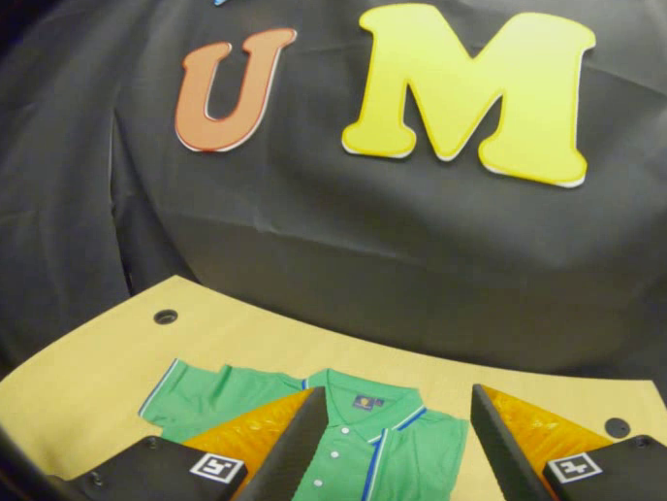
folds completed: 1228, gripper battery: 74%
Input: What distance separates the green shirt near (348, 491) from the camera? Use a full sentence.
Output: The green shirt near (348, 491) has a depth from the camera of 9.8 in.
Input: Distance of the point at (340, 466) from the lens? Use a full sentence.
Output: The distance between the lens and the point at (340, 466) is 11.3 in.
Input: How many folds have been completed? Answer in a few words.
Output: 1228 folds
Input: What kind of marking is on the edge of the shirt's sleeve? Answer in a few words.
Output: Thin contrasting stripes
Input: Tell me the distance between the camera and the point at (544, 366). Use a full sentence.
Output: From where the picture was taken, the point at (544, 366) is about 16.3 in away.
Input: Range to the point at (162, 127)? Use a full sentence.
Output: The depth at the point at (162, 127) is 24.2 in.
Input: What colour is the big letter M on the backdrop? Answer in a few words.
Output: Yellow
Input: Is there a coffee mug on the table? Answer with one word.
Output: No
